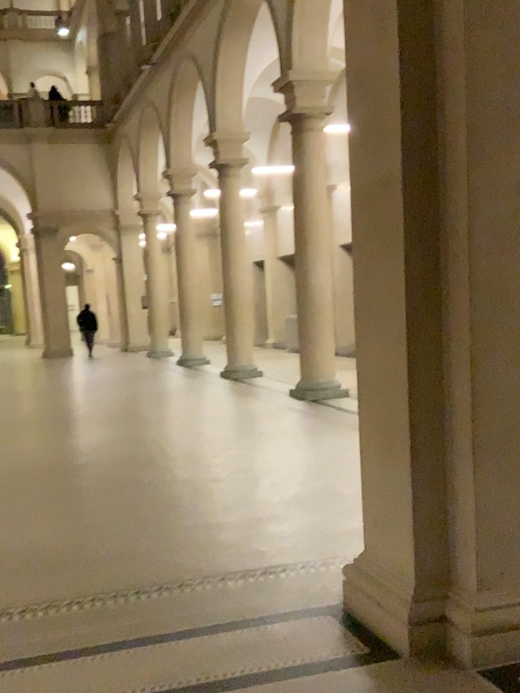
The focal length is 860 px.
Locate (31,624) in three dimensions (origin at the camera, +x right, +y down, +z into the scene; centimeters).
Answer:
(-116, 142, 426)

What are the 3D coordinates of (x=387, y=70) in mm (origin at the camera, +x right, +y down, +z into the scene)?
(548, -1188, 3819)

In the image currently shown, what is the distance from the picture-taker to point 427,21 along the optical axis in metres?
3.68

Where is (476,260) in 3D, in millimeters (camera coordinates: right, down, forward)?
(888, -351, 3599)

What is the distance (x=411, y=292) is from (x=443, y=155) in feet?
1.93

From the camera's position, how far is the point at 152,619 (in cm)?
423

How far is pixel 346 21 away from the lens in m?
3.88

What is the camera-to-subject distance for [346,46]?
12.9 feet

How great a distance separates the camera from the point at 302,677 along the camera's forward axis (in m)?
3.55

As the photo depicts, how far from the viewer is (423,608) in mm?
3778

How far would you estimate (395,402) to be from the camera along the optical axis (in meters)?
3.92

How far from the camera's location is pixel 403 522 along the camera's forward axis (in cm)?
384

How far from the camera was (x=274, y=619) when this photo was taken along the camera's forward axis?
4182 mm
